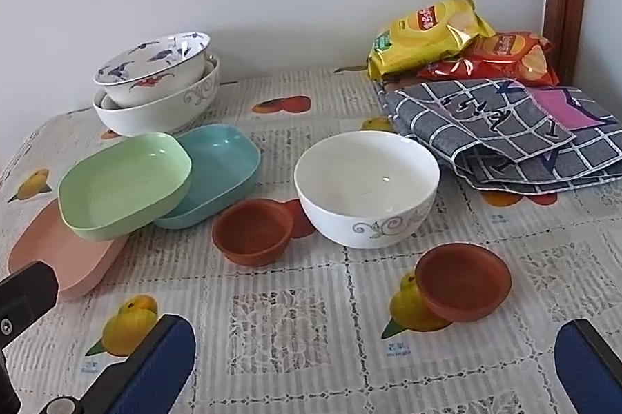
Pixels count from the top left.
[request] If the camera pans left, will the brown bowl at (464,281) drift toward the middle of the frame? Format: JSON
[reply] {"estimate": "no"}
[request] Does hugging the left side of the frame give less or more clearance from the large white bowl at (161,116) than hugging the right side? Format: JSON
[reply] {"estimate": "less"}
